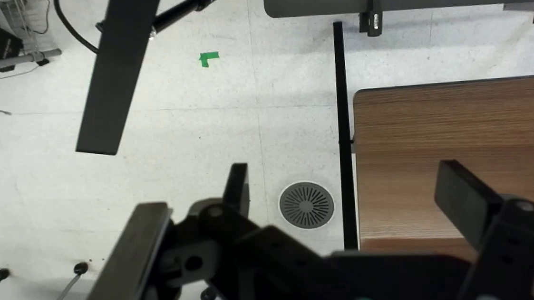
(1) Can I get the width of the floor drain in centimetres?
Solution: To fit around the floor drain, the fingers should spread 25 centimetres.
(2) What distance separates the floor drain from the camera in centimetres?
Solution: The z-distance from the camera to the floor drain is 159 centimetres.
